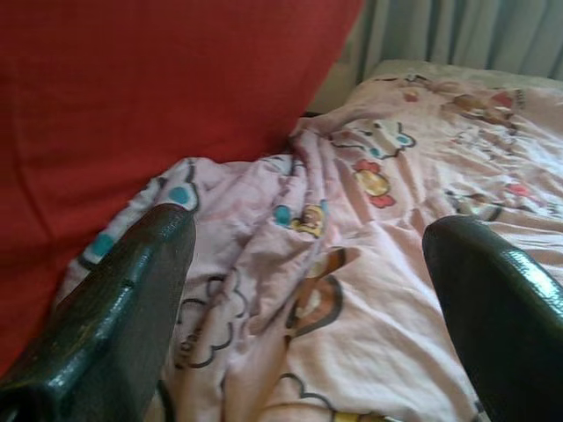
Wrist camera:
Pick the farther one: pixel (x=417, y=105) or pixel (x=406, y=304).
pixel (x=417, y=105)
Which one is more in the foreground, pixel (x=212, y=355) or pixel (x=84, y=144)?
pixel (x=84, y=144)
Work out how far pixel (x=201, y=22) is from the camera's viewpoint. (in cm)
approximately 33.1 cm
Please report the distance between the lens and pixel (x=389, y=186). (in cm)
approximately 65.6 cm
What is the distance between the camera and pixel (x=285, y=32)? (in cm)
approximately 47.8 cm
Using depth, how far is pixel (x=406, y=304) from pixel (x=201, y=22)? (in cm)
approximately 35.0 cm
